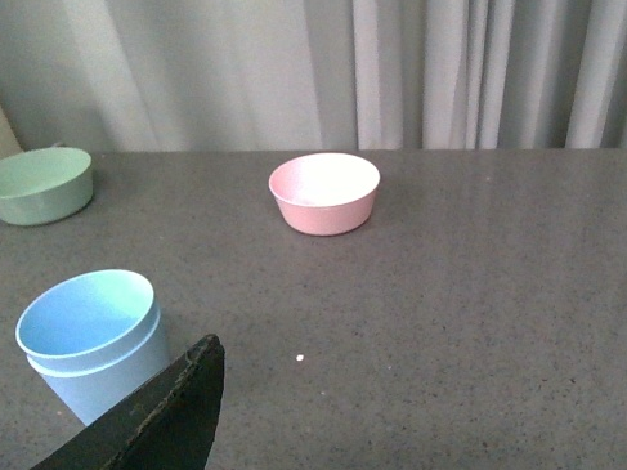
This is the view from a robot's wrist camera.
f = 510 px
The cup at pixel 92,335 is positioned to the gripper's left.
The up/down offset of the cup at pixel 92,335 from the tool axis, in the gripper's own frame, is 6.5in down.
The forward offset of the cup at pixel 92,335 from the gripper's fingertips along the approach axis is 7.4in.
